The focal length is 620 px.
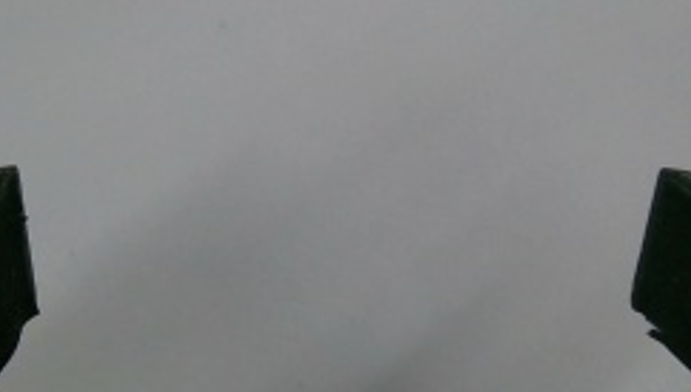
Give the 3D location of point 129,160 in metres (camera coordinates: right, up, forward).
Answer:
(-0.069, 0.011, 0.192)

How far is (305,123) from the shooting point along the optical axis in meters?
0.198

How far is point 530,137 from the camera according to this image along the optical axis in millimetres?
196

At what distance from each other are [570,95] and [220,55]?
11.6 cm

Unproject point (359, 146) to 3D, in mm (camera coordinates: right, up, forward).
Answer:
(4, 16, 194)

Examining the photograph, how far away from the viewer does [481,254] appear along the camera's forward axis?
0.179 meters

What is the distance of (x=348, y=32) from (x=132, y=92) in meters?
0.077

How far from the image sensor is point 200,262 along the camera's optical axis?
0.177 meters

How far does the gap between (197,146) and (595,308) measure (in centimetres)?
12.5

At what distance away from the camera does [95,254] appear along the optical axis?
178 millimetres

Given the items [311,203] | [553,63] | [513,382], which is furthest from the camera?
[553,63]

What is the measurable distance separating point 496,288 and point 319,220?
53 millimetres

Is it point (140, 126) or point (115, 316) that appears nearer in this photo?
point (115, 316)

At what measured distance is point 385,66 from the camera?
0.682ft

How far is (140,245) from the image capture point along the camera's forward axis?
0.180 meters

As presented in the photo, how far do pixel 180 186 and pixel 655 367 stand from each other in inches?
5.53

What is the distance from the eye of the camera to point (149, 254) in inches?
7.03

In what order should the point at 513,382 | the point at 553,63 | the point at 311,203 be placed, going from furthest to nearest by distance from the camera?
the point at 553,63 > the point at 311,203 > the point at 513,382

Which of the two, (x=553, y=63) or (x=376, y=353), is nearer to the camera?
(x=376, y=353)

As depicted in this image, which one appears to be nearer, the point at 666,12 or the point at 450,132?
the point at 450,132

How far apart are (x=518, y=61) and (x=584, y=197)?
0.051m

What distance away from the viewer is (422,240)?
18.1 centimetres

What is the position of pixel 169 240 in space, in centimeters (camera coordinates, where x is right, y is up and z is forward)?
(-5.3, -1.3, 18.1)
